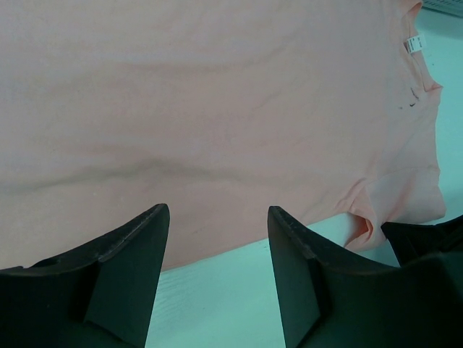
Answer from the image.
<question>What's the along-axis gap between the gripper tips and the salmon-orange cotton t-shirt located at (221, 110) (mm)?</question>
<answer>about 176 mm</answer>
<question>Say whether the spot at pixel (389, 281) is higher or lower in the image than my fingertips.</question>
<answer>lower</answer>
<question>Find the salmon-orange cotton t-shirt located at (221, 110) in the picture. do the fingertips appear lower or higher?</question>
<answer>lower</answer>
